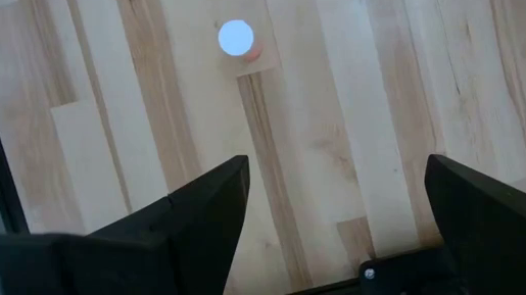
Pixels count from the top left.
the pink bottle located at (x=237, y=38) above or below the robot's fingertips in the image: above
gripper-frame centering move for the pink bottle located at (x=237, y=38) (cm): 6.4 to the left / 2.3 up
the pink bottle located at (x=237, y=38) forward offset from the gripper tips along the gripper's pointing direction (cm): 15.2
